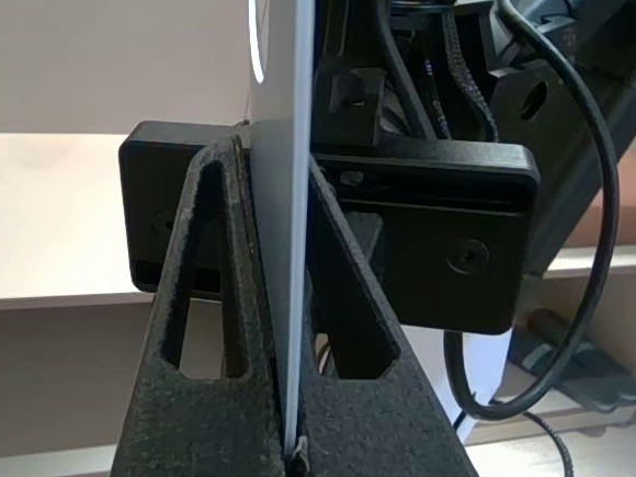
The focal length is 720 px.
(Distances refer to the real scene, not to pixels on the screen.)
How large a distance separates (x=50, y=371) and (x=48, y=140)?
0.443m

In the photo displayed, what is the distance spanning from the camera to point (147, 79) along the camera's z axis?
4.355 feet

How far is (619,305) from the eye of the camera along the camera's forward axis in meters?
1.604

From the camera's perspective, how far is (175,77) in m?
1.349

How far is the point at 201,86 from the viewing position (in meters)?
1.382

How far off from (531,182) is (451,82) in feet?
0.303

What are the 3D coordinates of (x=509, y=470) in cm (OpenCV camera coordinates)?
(34.7, 43.4, 145.2)

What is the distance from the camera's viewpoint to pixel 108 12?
1.217 metres

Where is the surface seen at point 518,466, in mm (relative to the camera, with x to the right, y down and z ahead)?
(366, 428, 1463)

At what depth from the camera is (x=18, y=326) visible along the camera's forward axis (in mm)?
1378

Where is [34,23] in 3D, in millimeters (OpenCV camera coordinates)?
(-499, -381, 1174)

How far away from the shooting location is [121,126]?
1.326 meters

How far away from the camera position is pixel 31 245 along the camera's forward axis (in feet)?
3.354

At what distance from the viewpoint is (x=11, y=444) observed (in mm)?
1153
